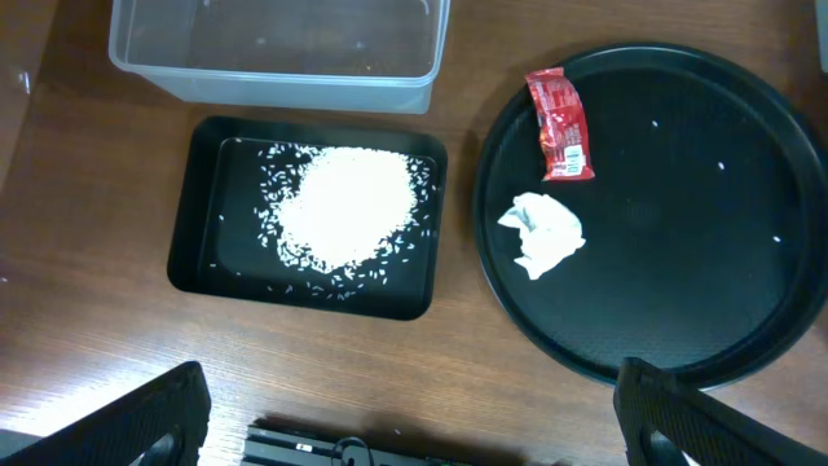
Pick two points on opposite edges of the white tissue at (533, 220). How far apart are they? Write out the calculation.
Physical span ≈ 7.9 cm
Edge pixels: (516, 196), (561, 260)
Span in pixels = √((561 - 516)² + (260 - 196)²) = 78 px
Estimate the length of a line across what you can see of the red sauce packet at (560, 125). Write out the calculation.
Physical span ≈ 12.1 cm
Edge pixels: (550, 68), (570, 179)
Span in pixels = √((570 - 550)² + (179 - 68)²) = 113 px
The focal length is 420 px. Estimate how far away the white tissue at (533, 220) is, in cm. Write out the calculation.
Distance = focal length × physical span / span in pixels = 420 × 7.9 / 78 = 42.5 cm
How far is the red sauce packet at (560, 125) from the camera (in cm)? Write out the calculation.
Distance = focal length × physical span / span in pixels = 420 × 12.1 / 113 = 45.0 cm
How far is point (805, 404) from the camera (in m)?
0.408
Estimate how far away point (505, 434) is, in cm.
41.9
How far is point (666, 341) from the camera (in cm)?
42.2
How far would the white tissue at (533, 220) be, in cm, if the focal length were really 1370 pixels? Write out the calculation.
Distance = focal length × physical span / span in pixels = 1370 × 7.9 / 78 = 138.8 cm
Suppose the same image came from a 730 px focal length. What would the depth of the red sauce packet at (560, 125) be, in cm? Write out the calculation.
Distance = focal length × physical span / span in pixels = 730 × 12.1 / 113 = 78.2 cm
